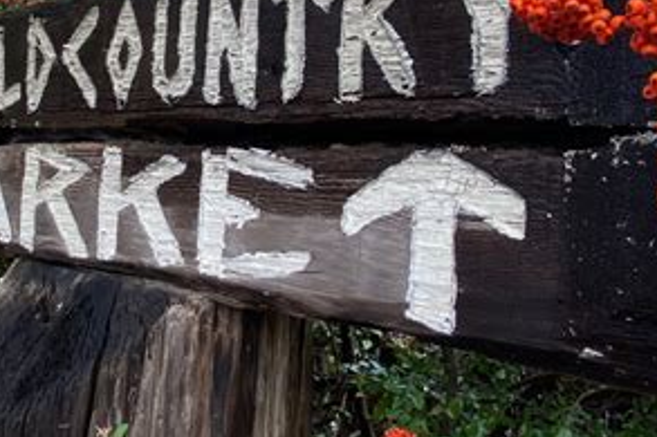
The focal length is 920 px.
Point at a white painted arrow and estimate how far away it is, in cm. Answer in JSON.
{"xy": [436, 222], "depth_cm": 70.6}
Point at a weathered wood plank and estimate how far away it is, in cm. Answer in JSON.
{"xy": [256, 48], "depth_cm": 81.5}
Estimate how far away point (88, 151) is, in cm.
98.5
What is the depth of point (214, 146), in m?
0.871
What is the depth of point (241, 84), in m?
0.825
